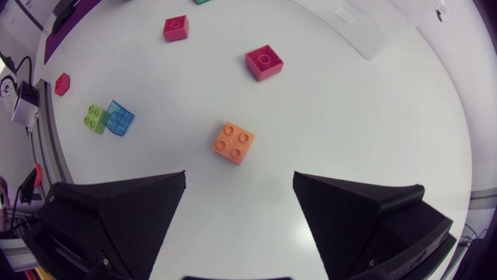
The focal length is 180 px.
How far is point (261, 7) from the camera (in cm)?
23.6
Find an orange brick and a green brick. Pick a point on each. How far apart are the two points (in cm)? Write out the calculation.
Orange brick: at (231, 144), depth ≈ 16.6 cm
Green brick: at (95, 113), depth ≈ 17.5 cm
Offset in the image plane ≈ 18.7 cm
Depth offset = 17.5 - 16.6 = 0.9 cm
Total distance = √(offset in the image plane² + depth offset²) = √(18.7² + 0.9²) = 18.7 cm
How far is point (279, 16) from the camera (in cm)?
23.1
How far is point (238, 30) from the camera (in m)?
0.222
